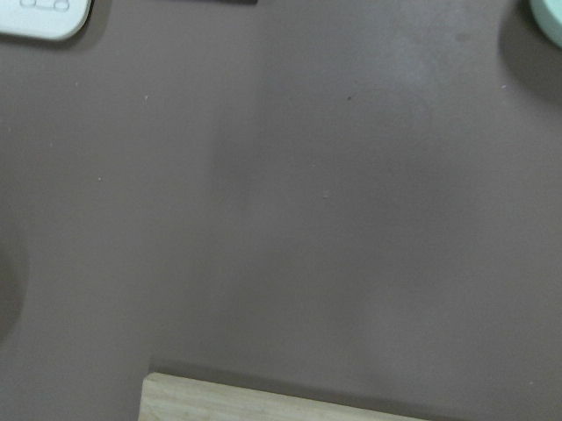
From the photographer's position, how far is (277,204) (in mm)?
377

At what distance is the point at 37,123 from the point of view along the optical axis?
42.3 centimetres

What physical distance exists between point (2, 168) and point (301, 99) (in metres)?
0.32

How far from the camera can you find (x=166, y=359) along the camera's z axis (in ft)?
1.25

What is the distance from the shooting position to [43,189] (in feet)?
1.36

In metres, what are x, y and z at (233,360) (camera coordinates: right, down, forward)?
(-0.045, 0.138, 0.372)

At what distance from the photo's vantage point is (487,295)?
0.34m

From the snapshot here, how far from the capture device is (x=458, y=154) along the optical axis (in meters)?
0.35

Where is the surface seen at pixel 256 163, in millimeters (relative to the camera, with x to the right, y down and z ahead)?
(-24, -43, 383)

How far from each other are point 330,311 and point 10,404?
33.5 centimetres

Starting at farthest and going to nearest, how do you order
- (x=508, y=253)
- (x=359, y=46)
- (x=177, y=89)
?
(x=177, y=89) > (x=359, y=46) > (x=508, y=253)

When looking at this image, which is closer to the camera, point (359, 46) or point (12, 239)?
point (359, 46)

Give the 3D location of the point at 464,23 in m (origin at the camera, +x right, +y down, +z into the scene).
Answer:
(0.163, -0.167, 0.362)

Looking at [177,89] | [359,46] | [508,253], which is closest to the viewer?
[508,253]

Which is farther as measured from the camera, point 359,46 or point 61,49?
point 61,49

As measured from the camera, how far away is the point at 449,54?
0.36m

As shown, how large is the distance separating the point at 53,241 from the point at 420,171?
363 mm

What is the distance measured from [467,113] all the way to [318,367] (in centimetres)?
25.9

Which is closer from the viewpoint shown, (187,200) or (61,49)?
(187,200)

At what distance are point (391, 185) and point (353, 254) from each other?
0.231ft

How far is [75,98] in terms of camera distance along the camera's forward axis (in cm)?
41.8

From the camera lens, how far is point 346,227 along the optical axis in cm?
36.5

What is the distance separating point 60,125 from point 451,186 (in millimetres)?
388
